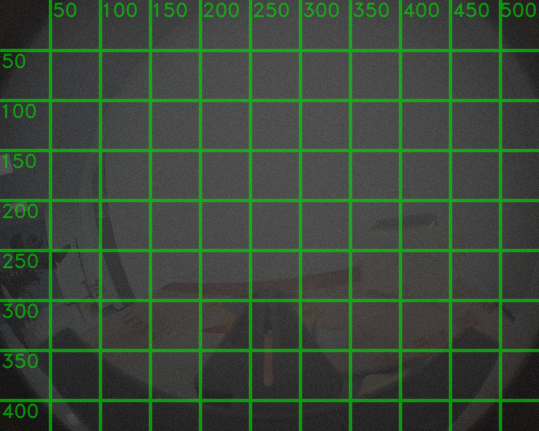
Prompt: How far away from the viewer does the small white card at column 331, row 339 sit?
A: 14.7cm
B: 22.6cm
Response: B: 22.6cm

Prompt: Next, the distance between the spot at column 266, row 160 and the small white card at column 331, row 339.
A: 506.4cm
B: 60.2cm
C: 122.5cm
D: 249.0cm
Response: B: 60.2cm

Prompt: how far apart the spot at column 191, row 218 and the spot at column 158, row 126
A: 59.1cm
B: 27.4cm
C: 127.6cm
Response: A: 59.1cm

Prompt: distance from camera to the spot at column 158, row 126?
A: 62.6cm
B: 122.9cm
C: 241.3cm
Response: A: 62.6cm

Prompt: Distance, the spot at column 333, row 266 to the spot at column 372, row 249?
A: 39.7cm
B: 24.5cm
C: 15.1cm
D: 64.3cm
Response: B: 24.5cm

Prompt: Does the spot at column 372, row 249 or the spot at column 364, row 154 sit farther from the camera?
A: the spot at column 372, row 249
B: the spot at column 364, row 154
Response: B: the spot at column 364, row 154

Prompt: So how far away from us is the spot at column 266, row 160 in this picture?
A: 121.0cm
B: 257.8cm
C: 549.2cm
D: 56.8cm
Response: D: 56.8cm

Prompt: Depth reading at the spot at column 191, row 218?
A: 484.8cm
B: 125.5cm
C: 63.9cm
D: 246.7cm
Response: C: 63.9cm

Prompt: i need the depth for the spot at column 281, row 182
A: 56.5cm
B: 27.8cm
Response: A: 56.5cm

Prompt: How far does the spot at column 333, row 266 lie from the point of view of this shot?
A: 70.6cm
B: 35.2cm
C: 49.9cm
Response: C: 49.9cm

